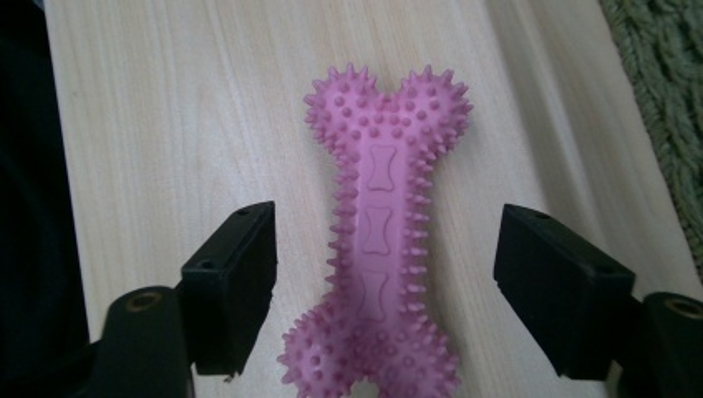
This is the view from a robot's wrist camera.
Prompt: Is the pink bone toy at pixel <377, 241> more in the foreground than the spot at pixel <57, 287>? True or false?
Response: true

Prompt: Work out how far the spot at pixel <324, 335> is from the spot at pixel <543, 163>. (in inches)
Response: 4

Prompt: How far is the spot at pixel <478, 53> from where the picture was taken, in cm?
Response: 15

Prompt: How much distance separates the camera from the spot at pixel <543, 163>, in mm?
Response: 140

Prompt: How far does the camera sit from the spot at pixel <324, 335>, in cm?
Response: 11

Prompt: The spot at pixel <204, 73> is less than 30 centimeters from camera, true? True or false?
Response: true

